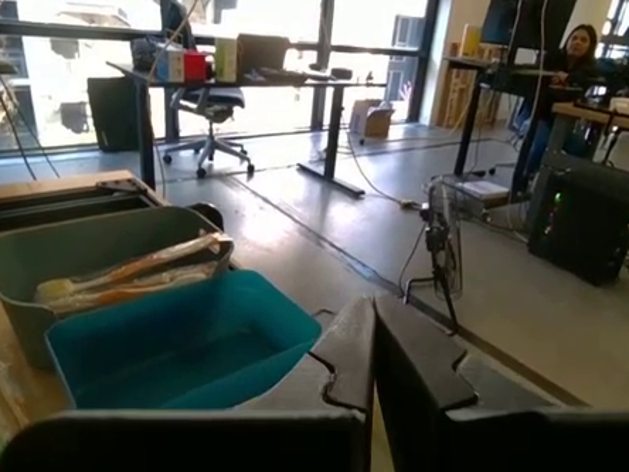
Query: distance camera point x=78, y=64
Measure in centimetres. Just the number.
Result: 321.0
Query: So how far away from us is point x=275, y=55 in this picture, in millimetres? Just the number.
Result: 2608
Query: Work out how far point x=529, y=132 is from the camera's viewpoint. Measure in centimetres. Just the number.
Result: 284.3
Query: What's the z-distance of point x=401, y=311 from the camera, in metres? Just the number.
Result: 0.093
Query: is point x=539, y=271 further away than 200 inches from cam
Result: No
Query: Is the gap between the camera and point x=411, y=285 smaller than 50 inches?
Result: No
